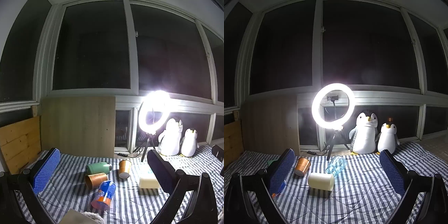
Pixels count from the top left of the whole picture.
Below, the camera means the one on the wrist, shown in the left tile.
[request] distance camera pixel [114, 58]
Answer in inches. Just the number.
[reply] 26.5
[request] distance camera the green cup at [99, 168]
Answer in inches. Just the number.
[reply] 17.3
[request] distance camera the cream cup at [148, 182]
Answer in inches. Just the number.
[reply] 13.9
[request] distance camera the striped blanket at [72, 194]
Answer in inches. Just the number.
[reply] 12.0
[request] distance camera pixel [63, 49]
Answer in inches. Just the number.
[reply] 26.5
